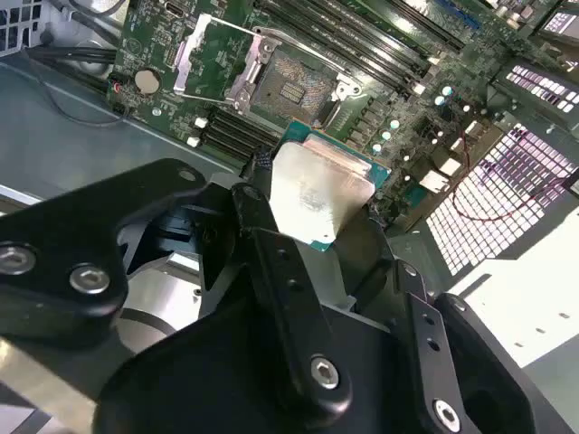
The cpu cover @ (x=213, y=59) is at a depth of 11.6 inches.
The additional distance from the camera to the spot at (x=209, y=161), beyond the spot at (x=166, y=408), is 11.3 inches.
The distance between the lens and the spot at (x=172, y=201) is 3.7 inches.
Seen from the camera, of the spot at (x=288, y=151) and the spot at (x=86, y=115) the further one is the spot at (x=86, y=115).
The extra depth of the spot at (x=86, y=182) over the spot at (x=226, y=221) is 5.2 inches.
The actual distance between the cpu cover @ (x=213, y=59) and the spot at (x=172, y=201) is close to 9.4 inches.
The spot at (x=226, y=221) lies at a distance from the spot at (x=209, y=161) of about 9.7 inches.
